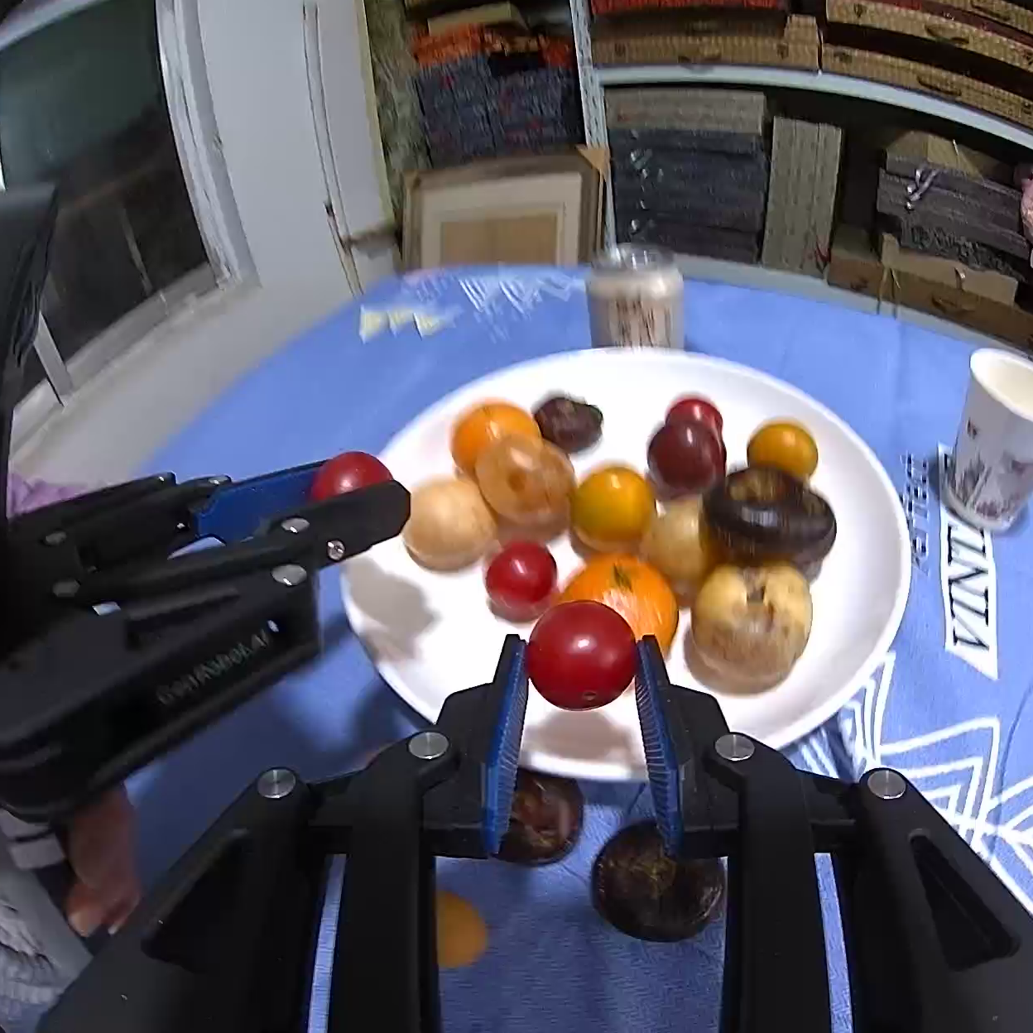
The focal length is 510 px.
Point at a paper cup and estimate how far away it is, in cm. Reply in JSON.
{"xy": [989, 492], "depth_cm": 21.1}
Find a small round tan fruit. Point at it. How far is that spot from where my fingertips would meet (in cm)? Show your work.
Where the fingertips would meet: at (585, 663), depth: about 12.9 cm
Small round tan fruit: at (451, 526), depth: about 22.1 cm
Ahead = object depth - fingertip depth = 22.1 - 12.9 = 9.2 cm
Right of the fingertips: about -5.8 cm
Down from the fingertips: about -3.5 cm
Straight-line distance = sqrt(ahead^2 + right^2 + down^2) = sqrt(9.2^2 + (-5.8)^2 + (-3.5)^2) = 11.4 cm
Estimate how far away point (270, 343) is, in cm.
115.4
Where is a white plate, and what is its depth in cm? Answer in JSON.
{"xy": [433, 635], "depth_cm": 20.6}
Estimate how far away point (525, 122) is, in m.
1.096
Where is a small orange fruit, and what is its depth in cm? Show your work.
Pixel: (621, 583)
Opposite edges: (579, 571), (678, 619)
Size in the image = sqrt((678 - 579)^2 + (619 - 571)^2) = 110 px
True size: about 3.9 cm
Distance = focal length * true size / size in the image = 510 * 3.9 / 110 = 18.1 cm
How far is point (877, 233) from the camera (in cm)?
91.7
